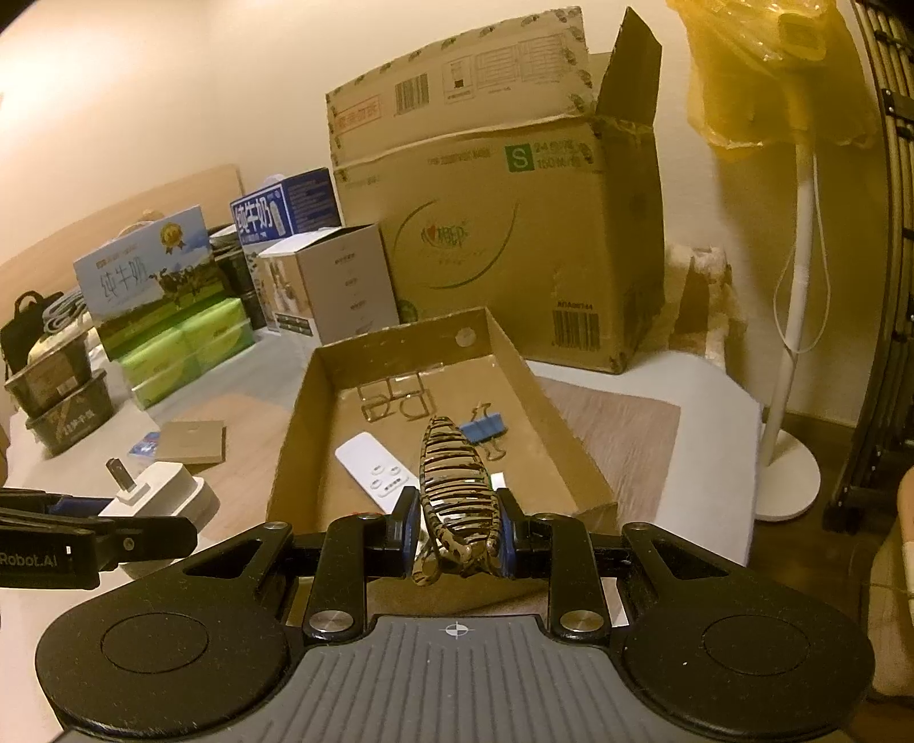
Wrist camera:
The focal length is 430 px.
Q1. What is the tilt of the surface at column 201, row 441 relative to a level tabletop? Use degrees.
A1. around 25°

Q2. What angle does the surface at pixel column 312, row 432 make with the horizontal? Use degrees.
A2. around 83°

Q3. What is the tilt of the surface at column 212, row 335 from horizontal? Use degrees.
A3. around 87°

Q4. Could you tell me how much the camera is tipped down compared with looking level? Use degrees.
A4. around 29°

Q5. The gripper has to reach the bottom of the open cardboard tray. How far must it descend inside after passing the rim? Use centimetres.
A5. around 6 cm

